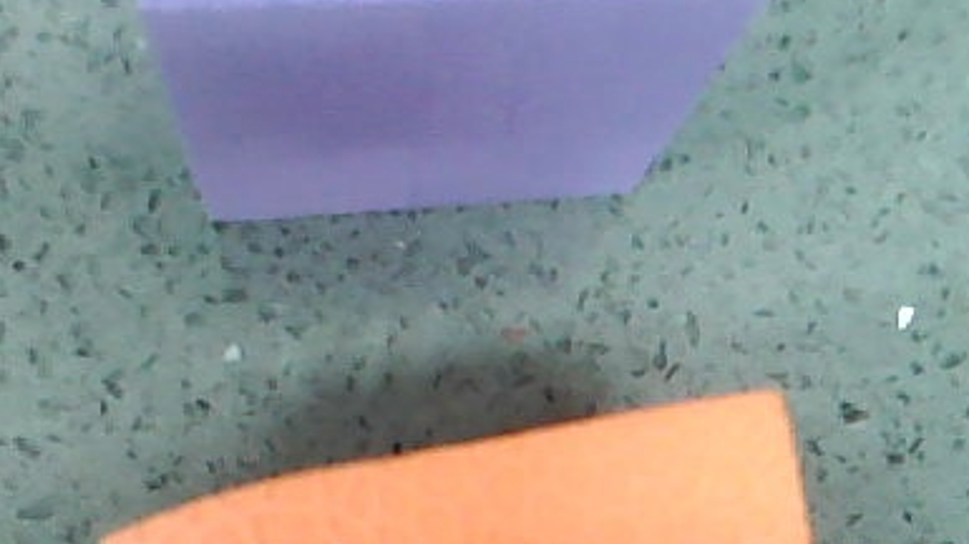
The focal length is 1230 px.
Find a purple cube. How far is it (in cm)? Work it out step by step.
Location: (391, 28)
Endpoints: (152, 35), (738, 35)
Size in pixels = 738 − 152 = 586 px
Physical size ≈ 5.9 cm
Depth = focal length × physical size / size in pixels = 1230 × 5.9 / 586 = 12.4 cm
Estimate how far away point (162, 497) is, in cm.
16.2
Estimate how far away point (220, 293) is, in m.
0.168
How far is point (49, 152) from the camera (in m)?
0.169
